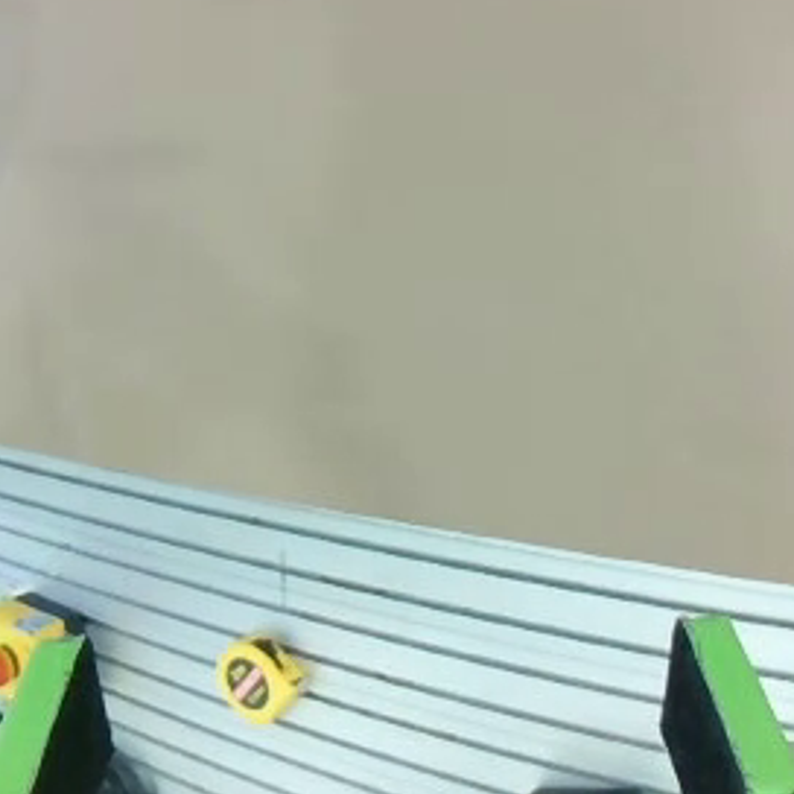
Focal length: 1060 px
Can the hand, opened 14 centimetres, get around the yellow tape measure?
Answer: yep
